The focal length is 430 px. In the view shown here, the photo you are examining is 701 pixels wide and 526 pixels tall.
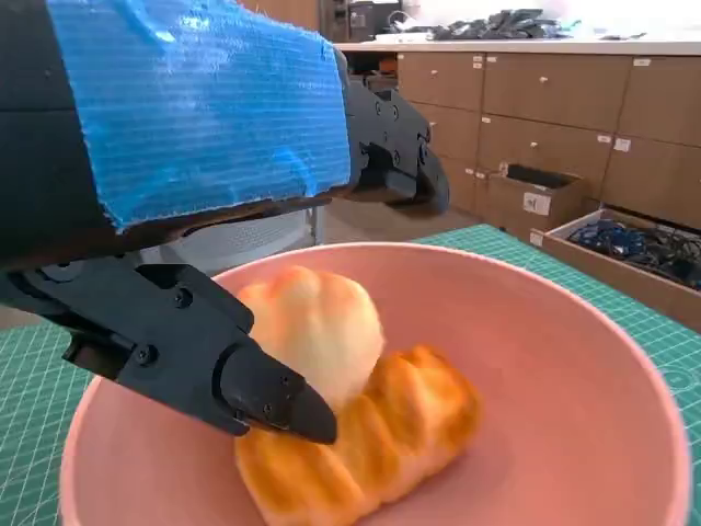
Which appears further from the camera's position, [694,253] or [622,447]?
[694,253]

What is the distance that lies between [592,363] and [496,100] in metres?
2.139

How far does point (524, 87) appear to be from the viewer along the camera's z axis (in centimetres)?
193.2

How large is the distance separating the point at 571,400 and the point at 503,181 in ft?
6.259

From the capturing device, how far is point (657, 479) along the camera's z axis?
13.9 cm

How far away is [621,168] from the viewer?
1687 mm

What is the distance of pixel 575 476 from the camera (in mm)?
169

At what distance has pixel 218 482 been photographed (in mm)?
170

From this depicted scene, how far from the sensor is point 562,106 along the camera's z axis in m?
1.813

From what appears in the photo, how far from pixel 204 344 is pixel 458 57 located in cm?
242.6

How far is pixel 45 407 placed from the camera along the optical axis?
27.2cm

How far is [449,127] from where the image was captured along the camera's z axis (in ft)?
7.635

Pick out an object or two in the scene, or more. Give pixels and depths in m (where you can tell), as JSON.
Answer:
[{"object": "bread", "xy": [363, 445], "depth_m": 0.175}, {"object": "pale round bun", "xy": [312, 329]}]

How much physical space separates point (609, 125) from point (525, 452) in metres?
1.874

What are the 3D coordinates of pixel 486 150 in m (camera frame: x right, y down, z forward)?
(0.699, -0.584, 2.172)

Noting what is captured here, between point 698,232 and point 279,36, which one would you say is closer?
point 279,36

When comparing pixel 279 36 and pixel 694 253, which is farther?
pixel 694 253

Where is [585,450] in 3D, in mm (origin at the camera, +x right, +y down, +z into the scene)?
(96, 75, 172)
